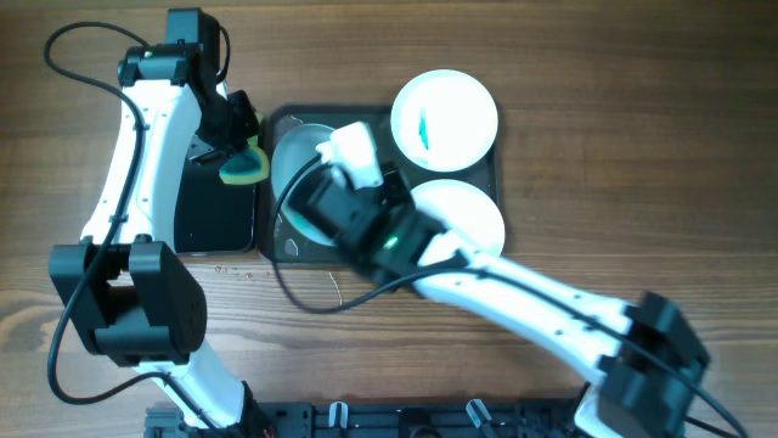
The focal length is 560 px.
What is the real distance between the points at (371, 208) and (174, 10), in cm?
32.2
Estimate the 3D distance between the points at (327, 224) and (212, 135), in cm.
22.4
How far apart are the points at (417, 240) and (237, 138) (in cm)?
33.1
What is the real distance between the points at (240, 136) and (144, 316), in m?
0.317
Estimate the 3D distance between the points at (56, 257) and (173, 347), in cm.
11.9
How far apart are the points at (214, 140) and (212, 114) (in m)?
0.064
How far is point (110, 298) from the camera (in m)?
0.484
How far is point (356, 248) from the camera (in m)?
0.563
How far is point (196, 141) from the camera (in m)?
0.727
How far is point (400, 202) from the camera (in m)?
0.685
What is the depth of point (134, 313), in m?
0.475
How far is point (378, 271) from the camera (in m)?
0.529
